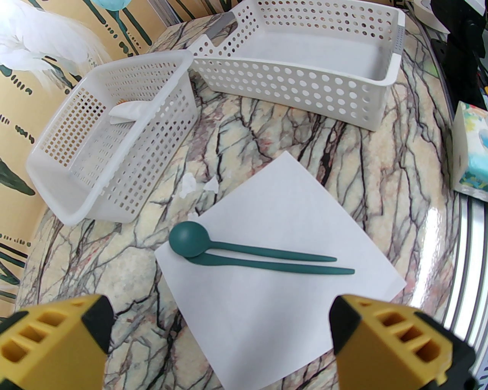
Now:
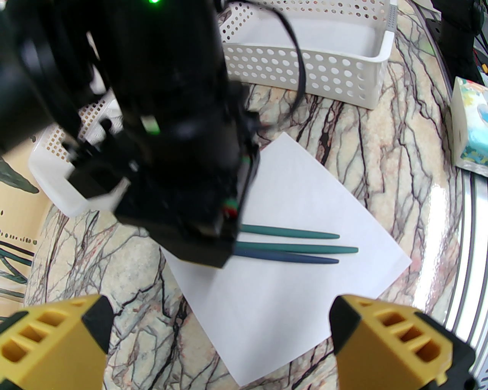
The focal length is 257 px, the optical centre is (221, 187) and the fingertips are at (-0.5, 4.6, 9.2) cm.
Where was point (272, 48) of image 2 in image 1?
[278, 66]
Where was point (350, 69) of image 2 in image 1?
[355, 91]
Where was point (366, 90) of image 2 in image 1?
[370, 112]
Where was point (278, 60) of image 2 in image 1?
[283, 78]
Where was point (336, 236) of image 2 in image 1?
[333, 259]
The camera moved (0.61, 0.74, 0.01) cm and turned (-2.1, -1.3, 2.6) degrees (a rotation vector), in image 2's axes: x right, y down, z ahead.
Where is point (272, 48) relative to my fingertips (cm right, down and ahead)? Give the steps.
Match in image 1: (278, 66)
Lens distortion: small
Corrected for the turn = (278, 66) rotated by (2.1, 1.3, -2.6) degrees = (279, 51)
Parallax in x = 279 − 272 = 7 px, too small to triangulate
Depth by eye ≈ 24.3 cm
Right of the camera ≈ 5.5 cm
Down from the camera ≈ -15.1 cm
From the fingertips = (right, down, depth) − fingertips = (5.5, -15.1, 24.3) − (-0.5, 4.6, 9.2) = (6.0, -19.7, 15.1) cm
Between the fingers? no
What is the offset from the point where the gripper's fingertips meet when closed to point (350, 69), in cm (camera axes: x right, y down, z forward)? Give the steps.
Match in image 1: (355, 91)
Lens distortion: too large to triangulate
Depth by eye ≈ 20.4 cm
Right of the camera ≈ 12.6 cm
Down from the camera ≈ -11.5 cm
From the fingertips = (right, down, depth) − fingertips = (12.6, -11.5, 20.4) − (-0.5, 4.6, 9.2) = (13.1, -16.1, 11.2) cm
Between the fingers? no
